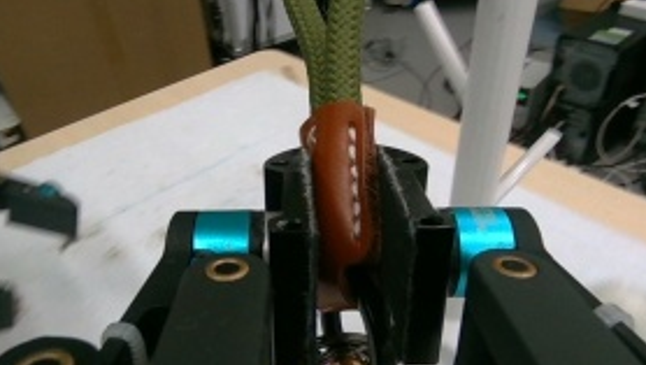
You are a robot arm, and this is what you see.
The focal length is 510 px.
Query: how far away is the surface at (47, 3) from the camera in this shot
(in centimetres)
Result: approx. 151.6 centimetres
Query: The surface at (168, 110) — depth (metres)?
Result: approx. 0.539 metres
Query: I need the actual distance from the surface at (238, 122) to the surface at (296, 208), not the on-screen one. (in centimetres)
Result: approx. 42.9 centimetres
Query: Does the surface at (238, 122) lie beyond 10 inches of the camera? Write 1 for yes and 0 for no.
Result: 1
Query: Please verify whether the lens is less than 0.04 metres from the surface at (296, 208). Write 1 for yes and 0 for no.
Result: 0
